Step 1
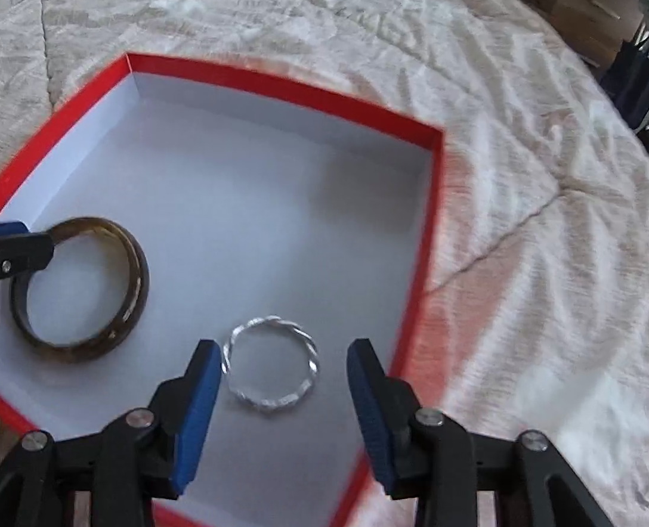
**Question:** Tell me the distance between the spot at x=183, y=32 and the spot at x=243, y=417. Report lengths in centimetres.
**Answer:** Close to 31.7 centimetres.

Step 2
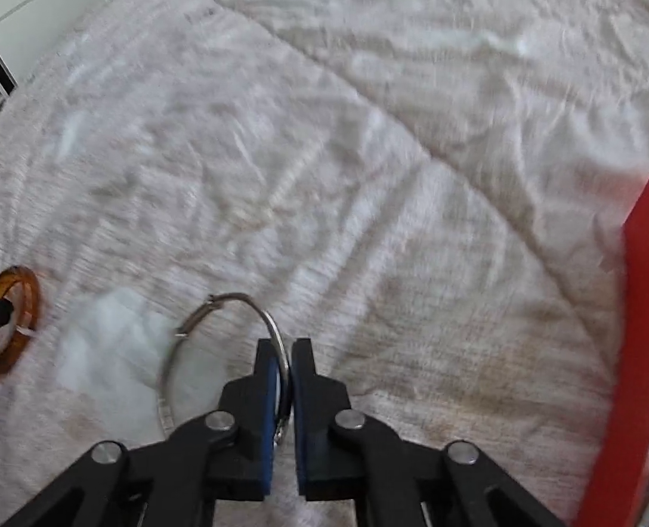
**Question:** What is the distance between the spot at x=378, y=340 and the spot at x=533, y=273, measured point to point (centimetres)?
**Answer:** Roughly 7.0 centimetres in a straight line.

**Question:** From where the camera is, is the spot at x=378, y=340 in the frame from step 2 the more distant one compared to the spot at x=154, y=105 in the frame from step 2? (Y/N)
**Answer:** N

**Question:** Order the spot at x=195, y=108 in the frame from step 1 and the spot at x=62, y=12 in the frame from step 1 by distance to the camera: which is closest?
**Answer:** It's the spot at x=195, y=108 in the frame from step 1.

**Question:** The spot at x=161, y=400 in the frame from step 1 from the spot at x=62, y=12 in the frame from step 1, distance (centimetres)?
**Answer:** approx 49.8 centimetres

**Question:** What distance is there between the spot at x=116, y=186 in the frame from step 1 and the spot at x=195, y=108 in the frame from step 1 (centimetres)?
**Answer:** Approximately 7.4 centimetres.

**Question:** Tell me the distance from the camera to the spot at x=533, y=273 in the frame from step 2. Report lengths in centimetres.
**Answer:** It's about 13.3 centimetres away.

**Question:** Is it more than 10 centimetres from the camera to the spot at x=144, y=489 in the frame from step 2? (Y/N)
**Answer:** N

